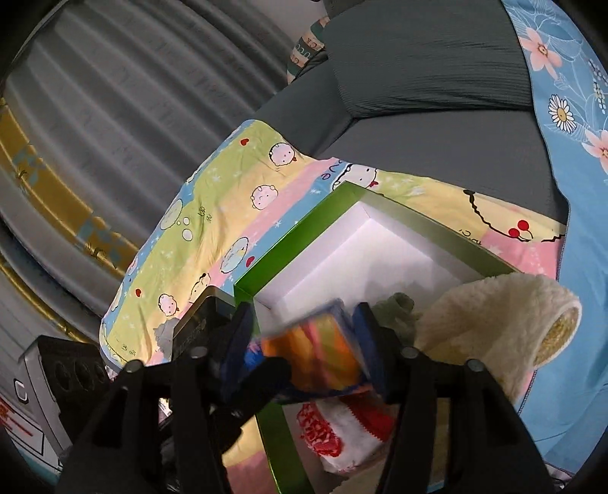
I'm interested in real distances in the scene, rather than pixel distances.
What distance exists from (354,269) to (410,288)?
0.261 feet

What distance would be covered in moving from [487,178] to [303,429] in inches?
13.52

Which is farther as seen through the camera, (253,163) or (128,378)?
(253,163)

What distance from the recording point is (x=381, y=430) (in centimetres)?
10.6

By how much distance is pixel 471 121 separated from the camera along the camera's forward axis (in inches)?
12.00

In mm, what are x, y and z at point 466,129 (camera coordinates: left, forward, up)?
(-289, 302, 213)

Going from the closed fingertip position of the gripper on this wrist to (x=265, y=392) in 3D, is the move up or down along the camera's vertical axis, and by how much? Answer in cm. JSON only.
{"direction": "down", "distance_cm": 3.2}

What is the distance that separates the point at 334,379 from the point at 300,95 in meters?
0.76

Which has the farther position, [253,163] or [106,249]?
[106,249]

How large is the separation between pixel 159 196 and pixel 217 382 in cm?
107.8

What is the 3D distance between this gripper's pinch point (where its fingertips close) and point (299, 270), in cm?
18.4

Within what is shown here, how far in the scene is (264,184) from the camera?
603 mm

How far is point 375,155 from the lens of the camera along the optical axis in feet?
1.43

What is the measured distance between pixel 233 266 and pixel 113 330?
1.858ft

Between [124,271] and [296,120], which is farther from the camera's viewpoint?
[124,271]

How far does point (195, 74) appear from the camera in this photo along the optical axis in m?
0.79

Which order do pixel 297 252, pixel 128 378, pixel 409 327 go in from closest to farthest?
pixel 128 378 < pixel 409 327 < pixel 297 252

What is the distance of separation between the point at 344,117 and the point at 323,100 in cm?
8.8

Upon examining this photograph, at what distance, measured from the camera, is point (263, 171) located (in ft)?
1.97

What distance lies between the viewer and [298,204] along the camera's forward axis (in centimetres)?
47.6

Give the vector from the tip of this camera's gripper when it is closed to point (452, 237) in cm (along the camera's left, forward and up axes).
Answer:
(-10.6, 1.6, 4.4)

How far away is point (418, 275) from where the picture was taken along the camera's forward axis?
0.704ft

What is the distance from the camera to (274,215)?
0.52 metres

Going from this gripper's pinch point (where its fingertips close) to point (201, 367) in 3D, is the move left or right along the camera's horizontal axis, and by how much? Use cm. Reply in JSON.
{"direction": "left", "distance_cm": 3.7}

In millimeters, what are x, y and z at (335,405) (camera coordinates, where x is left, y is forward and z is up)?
(-21, 133, -108)

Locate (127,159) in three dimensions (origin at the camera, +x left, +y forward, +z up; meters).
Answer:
(0.799, 0.763, 0.396)

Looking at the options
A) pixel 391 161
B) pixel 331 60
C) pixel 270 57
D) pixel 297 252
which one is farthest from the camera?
pixel 270 57
